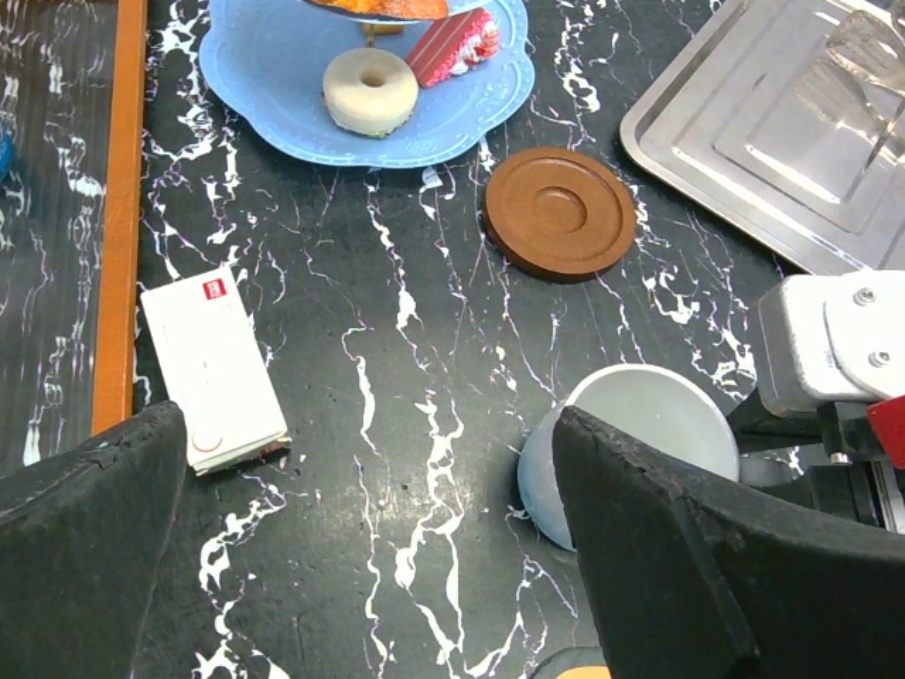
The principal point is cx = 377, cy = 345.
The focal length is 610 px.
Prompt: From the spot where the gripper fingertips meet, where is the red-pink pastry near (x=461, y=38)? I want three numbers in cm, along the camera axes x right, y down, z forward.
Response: (6.6, -25.1, 31.3)

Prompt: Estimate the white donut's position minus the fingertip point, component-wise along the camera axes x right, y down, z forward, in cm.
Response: (-0.3, -21.0, 29.8)

